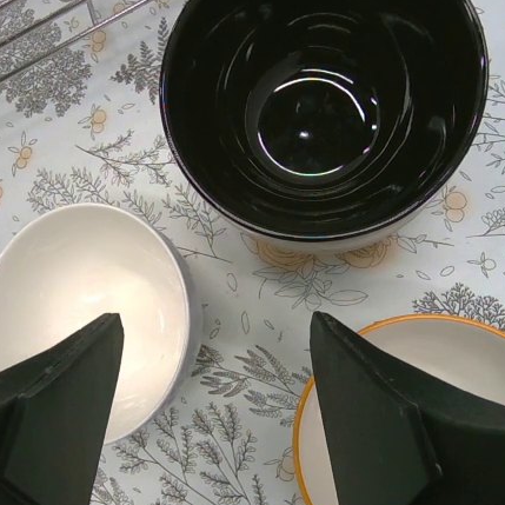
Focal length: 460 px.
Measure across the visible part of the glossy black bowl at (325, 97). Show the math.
Actual span ≈ 10.9 cm
Edge pixels: (161, 109), (482, 109)
Span in the image = 482 - 161 = 321 px
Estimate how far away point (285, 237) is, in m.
0.161
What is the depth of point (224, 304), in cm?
27.0
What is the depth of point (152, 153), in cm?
29.6
